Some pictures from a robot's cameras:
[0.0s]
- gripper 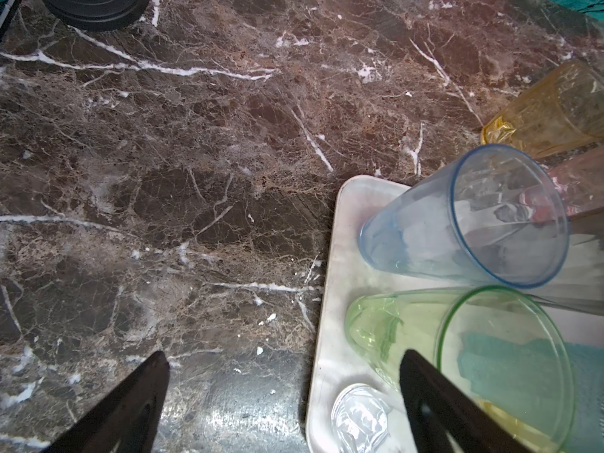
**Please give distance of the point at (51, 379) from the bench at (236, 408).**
15.6 cm

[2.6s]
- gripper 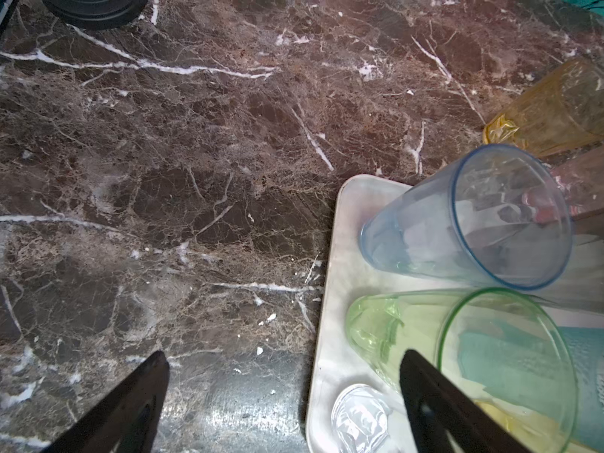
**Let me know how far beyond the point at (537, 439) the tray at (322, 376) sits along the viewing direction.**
10.5 cm

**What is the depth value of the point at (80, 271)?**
21.7 cm

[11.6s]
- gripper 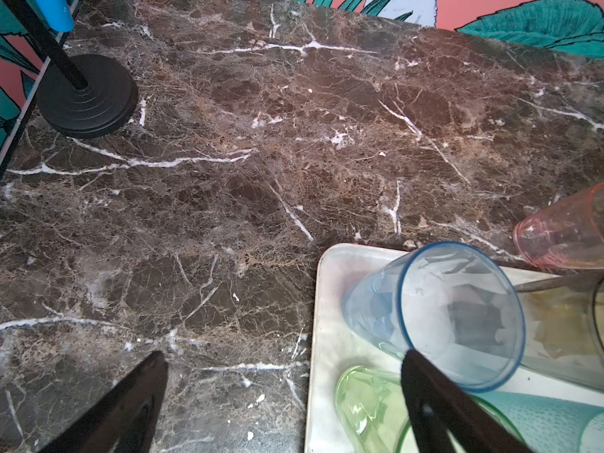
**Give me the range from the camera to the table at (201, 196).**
30.1 cm

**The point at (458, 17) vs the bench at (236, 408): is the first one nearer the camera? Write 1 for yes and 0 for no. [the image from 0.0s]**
0

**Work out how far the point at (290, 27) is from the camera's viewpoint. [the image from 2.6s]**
31.6 cm

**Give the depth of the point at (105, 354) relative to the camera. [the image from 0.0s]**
21.2 cm

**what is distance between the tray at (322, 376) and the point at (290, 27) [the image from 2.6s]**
37.8 cm

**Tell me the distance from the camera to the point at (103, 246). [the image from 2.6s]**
22.4 cm

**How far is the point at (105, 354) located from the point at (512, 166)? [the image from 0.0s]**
34.1 cm

